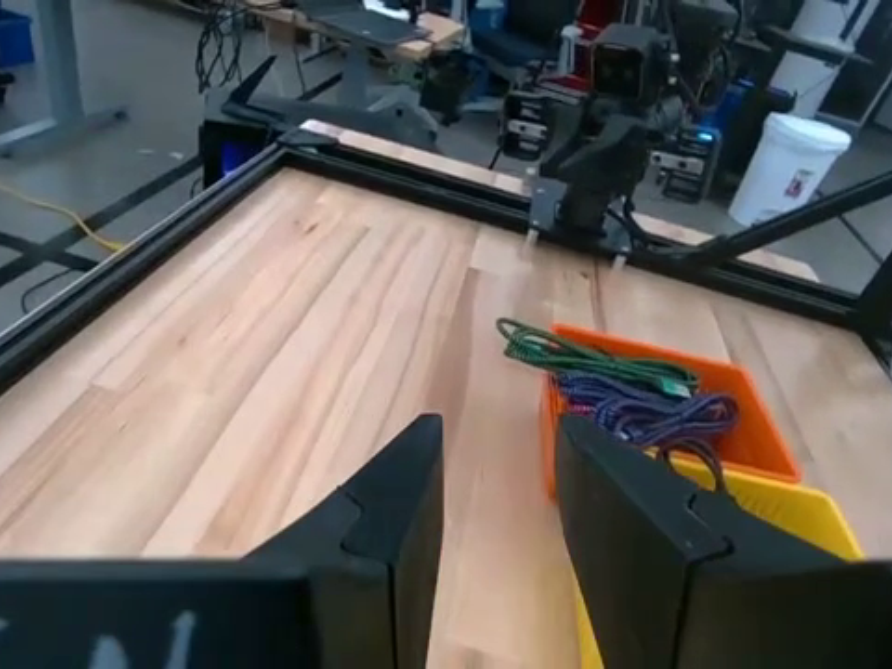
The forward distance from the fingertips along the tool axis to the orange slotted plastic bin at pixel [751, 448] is 265 mm.
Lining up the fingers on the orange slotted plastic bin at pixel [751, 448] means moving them 197 mm right and 155 mm down.
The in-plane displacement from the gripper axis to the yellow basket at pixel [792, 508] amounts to 190 mm right and 157 mm down.
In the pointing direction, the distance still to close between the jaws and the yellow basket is 199 mm.
